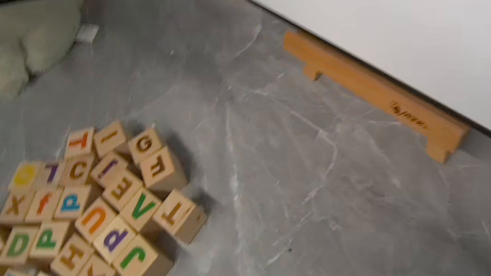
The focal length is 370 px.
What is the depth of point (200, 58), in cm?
47.2
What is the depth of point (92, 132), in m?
0.40
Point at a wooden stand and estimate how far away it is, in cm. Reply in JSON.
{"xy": [410, 108], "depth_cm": 30.5}
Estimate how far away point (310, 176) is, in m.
0.35
